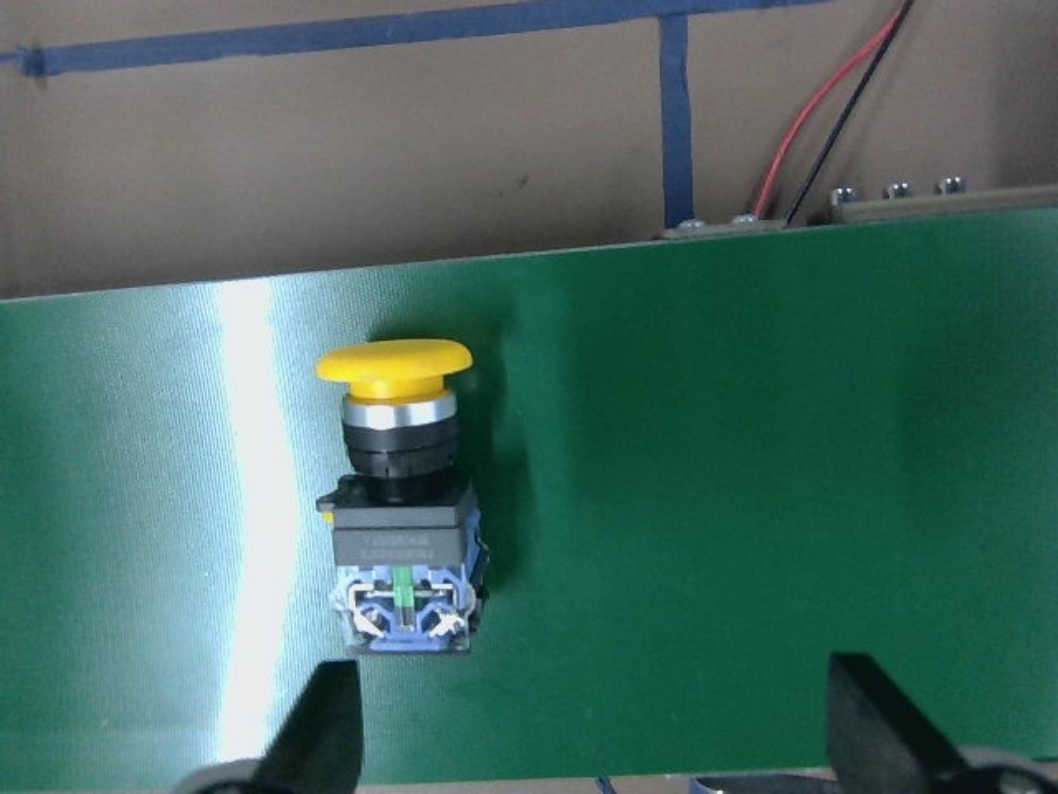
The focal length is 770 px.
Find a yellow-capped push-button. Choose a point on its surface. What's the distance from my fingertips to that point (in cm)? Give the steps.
Where the fingertips would meet: at (588, 674), depth: about 16.0 cm
Yellow-capped push-button: at (399, 371), depth: about 18.8 cm
Forward = object depth - fingertip depth = 18.8 - 16.0 = 2.8 cm
Right of the fingertips: about -4.4 cm
Down from the fingertips: about -6.4 cm
Straight-line distance = sqrt(forward^2 + right^2 + down^2) = sqrt(2.8^2 + (-4.4)^2 + (-6.4)^2) = 8.3 cm
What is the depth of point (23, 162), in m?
0.290
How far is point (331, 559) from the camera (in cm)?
22.1
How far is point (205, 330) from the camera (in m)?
0.217
